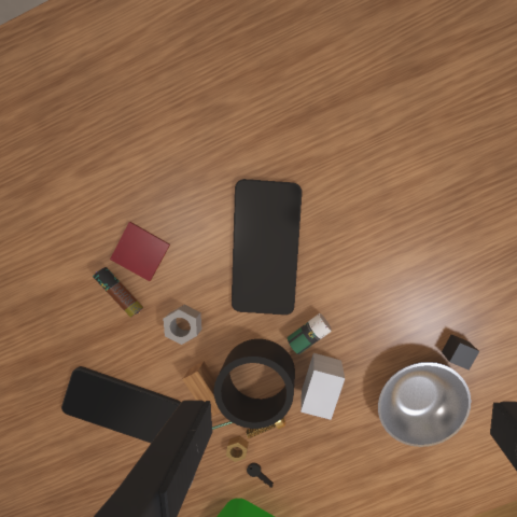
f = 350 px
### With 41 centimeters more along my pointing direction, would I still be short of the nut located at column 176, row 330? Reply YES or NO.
NO.

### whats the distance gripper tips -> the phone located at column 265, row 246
About 33.1 centimeters.

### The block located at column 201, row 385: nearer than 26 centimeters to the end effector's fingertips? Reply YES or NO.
NO.

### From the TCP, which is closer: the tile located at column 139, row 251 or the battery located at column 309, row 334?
The battery.

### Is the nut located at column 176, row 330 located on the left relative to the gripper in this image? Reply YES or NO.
YES.

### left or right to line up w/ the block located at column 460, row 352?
Right.

